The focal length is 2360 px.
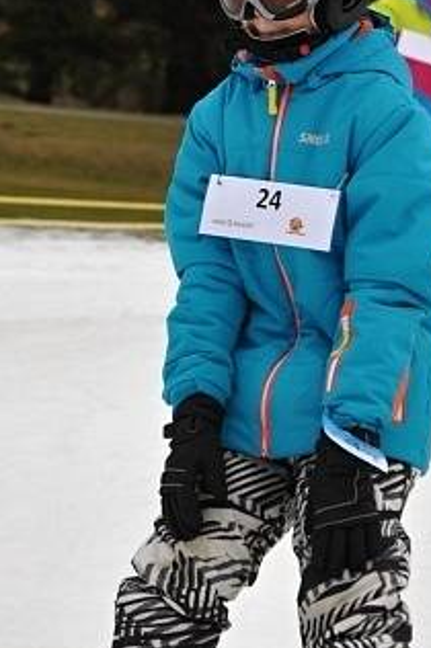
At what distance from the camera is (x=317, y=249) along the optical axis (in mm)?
4041

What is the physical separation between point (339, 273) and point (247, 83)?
38 centimetres

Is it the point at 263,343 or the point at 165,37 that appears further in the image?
the point at 165,37

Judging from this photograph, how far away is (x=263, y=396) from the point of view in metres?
4.12

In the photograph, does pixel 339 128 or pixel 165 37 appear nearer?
pixel 339 128

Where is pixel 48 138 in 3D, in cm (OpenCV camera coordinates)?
(-168, -186, 2378)

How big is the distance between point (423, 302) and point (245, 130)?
443mm

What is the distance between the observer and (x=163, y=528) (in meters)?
4.16

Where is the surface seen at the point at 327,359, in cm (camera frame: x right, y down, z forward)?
(19, 6, 411)

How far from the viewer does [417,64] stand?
35.5ft

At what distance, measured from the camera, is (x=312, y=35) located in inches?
161

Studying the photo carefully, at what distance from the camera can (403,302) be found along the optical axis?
4.01m

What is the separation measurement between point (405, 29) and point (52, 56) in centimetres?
2690

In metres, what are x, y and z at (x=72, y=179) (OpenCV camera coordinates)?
(-1.33, -1.35, 22.08)

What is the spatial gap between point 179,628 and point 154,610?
0.05 metres

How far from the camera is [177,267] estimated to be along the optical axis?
4.34m

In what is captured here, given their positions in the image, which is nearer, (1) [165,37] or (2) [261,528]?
(2) [261,528]

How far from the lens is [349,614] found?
4.03 metres

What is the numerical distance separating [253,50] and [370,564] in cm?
91

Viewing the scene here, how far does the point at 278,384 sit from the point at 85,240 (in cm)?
1166

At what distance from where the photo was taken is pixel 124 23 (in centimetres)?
3734
